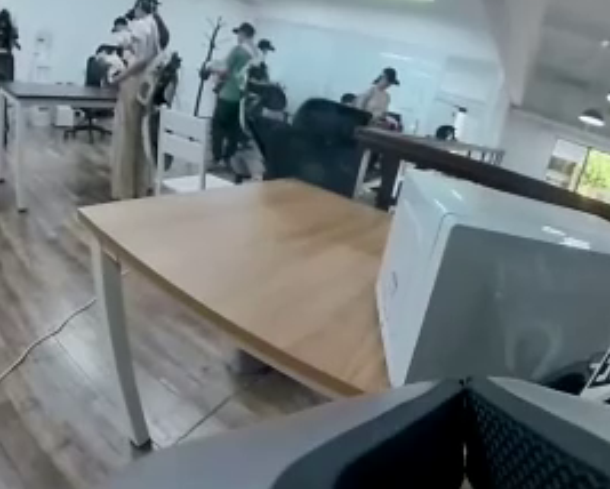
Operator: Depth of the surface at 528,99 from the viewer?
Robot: 4.563 metres, roughly.
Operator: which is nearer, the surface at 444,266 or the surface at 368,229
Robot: The surface at 444,266 is closest.
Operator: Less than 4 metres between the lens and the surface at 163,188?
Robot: yes
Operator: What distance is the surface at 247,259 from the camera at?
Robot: The camera is 0.758 metres from the surface at 247,259.
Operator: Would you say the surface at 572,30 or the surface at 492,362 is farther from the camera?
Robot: The farther one is the surface at 572,30.
